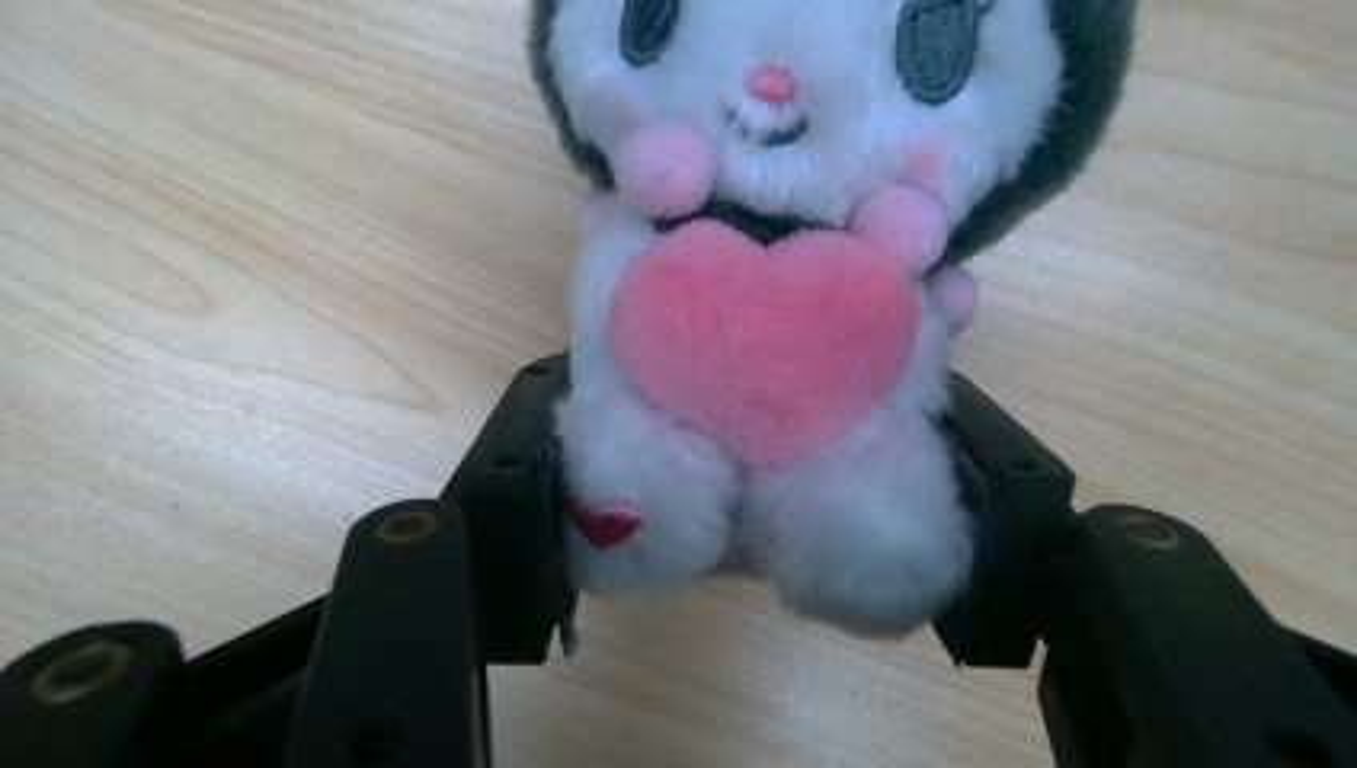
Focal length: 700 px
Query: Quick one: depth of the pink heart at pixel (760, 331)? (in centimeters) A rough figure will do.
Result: The camera is separated from the pink heart at pixel (760, 331) by 6 centimeters.
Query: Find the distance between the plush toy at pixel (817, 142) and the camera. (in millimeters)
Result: The distance between the lens and the plush toy at pixel (817, 142) is 60 millimeters.
